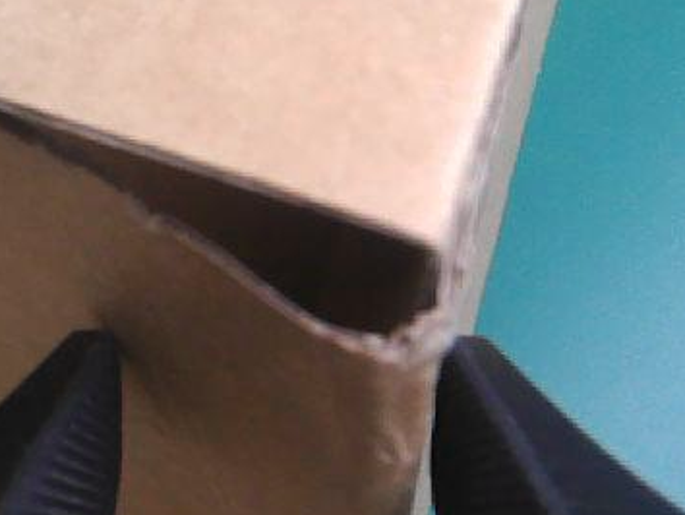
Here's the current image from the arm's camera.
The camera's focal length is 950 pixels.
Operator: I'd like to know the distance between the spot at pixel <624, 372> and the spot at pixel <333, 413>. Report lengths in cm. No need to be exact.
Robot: 19 cm
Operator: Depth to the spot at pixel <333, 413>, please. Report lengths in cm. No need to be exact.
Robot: 11 cm
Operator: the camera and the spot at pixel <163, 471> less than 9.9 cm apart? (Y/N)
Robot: N
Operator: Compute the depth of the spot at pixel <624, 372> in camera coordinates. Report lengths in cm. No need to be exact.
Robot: 28 cm
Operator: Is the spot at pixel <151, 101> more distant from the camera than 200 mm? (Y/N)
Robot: N
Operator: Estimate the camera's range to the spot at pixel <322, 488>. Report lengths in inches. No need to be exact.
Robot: 5 in
